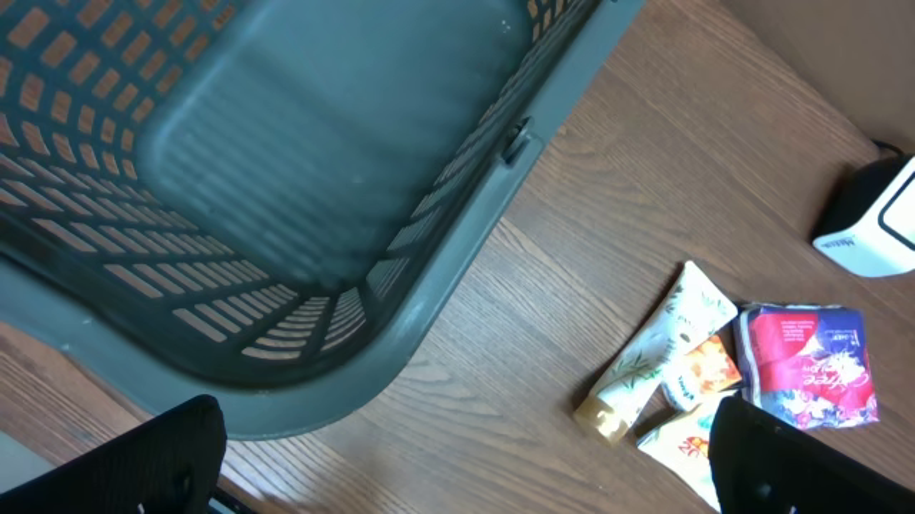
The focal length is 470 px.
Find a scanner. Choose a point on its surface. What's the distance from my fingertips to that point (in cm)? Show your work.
Where the fingertips would meet: pixel (454, 422), depth ≈ 9.5 cm
Scanner: pixel (874, 222), depth ≈ 48.6 cm
Ahead = object depth − fingertip depth = 48.6 − 9.5 = 39.1 cm
Right of the fingertips ≈ 44.0 cm
Down from the fingertips ≈ -7.2 cm
Distance = √(ahead² + right² + down²) = √(39.1² + 44.0² + (-7.2)²) = 59.3 cm
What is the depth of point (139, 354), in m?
0.167
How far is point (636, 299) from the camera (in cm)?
50.4
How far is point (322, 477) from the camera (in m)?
0.437
